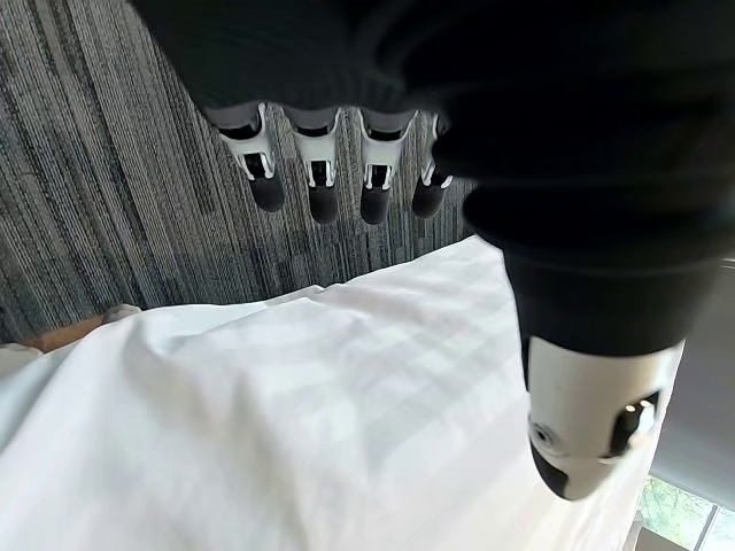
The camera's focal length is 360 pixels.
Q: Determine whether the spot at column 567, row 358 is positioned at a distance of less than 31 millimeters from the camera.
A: no
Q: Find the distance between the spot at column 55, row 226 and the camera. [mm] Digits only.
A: 458
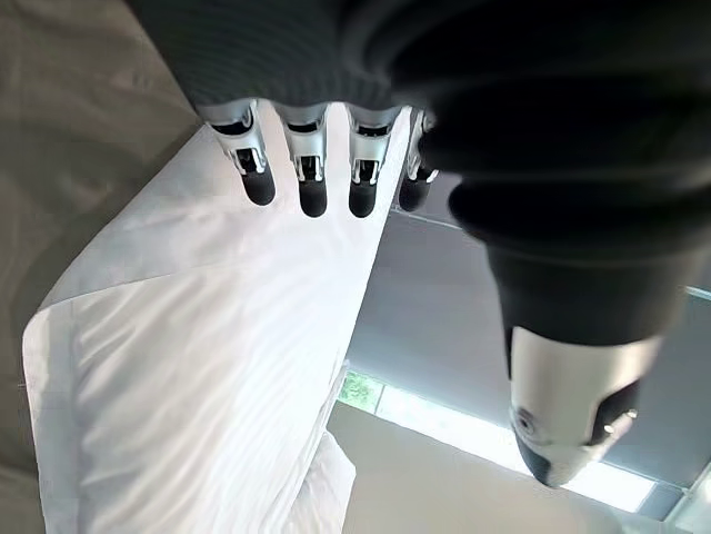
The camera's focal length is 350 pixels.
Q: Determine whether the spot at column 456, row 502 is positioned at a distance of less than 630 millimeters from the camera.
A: no
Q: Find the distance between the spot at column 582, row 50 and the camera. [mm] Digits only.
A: 42
